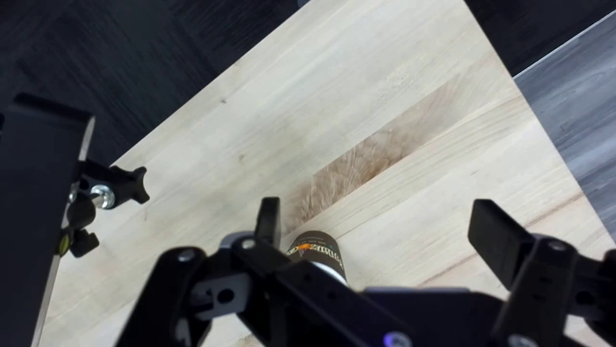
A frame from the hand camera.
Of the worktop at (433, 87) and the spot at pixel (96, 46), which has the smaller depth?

The worktop at (433, 87).

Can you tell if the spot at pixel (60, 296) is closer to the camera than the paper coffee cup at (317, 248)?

No.

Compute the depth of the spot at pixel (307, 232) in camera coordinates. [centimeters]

42.2 cm.

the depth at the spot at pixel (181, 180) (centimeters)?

42.7 cm.

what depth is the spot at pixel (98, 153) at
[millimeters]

1412 mm.

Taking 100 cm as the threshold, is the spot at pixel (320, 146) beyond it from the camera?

No.

